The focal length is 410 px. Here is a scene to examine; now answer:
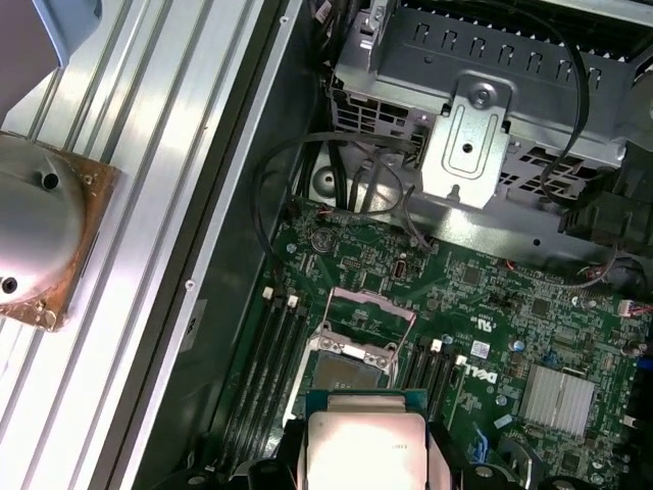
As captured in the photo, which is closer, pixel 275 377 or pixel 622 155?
pixel 622 155

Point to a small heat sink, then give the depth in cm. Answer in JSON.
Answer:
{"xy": [555, 398], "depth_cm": 31.2}

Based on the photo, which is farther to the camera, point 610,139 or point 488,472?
point 610,139

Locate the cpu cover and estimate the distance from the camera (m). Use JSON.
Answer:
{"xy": [367, 306], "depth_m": 0.328}

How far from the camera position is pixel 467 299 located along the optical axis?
0.327 metres

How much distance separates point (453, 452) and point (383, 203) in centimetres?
23.4

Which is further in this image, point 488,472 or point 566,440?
point 566,440

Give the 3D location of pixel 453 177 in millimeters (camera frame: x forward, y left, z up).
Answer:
(235, -73, 43)

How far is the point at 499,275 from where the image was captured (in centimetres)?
32.8

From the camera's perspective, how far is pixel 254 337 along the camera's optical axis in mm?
326

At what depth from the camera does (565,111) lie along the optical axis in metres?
0.239

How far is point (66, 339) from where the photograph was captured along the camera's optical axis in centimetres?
27.4

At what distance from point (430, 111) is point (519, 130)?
0.055m

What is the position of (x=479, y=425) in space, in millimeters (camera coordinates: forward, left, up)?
(319, -120, -138)

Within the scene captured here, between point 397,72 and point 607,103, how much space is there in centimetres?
12.6

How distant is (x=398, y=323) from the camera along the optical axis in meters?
0.326

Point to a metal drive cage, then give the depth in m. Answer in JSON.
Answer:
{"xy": [463, 153], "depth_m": 0.235}

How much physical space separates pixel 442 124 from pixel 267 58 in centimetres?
10.9

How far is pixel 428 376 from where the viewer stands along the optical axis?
0.321 m

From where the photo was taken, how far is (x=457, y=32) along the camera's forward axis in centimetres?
24.4
